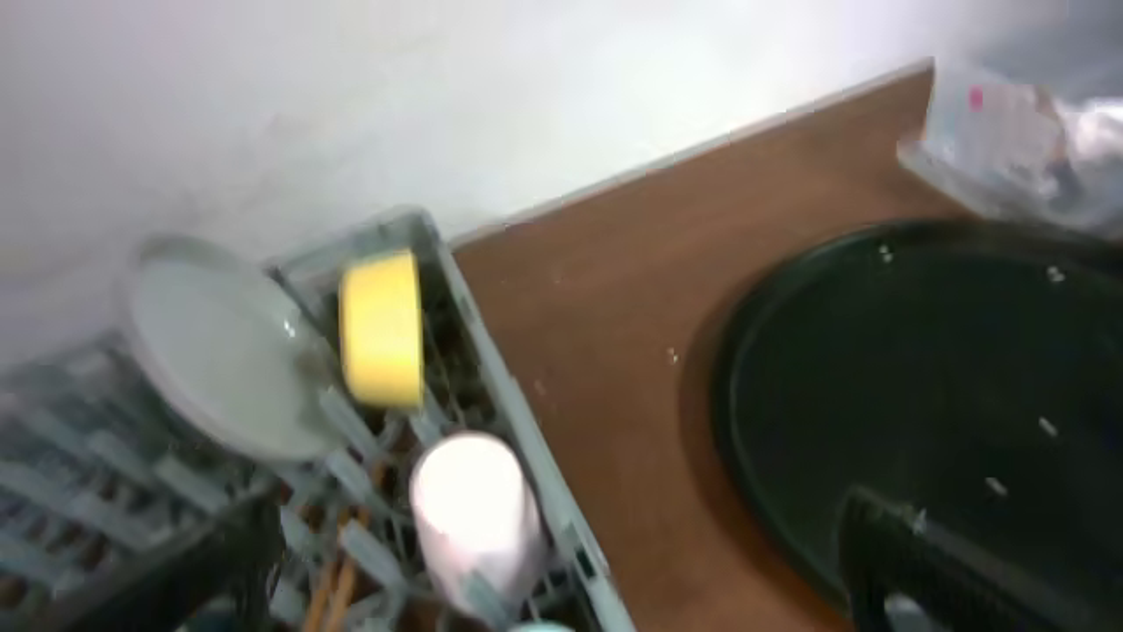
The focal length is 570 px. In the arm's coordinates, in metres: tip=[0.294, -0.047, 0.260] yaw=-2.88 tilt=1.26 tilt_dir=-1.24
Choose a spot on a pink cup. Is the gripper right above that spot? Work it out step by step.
Pink cup: pixel (469, 509)
Spot straight below the gripper: below the picture
Error right in the picture ≈ -0.078 m
Error up in the picture ≈ 0.088 m
Picture right, in the arm's axes = (cos(yaw), sin(yaw)) = (cos(-2.88), sin(-2.88)) = (-0.966, -0.259)
Picture up, in the arm's axes = (-sin(yaw), cos(yaw)) = (0.259, -0.966)
Move = error right × picture right + error up × picture up = -0.078 × (-0.966, -0.259) + 0.088 × (0.259, -0.966) = (0.098, -0.065) m
Goal = tip + move = (0.294, -0.047) + (0.098, -0.065) = (0.392, -0.112) m
Length of the move = √(0.098² + (-0.065)²) = 0.118 m
Lined up (within 0.02 m)? 0.118 ≥ 0.02, so no
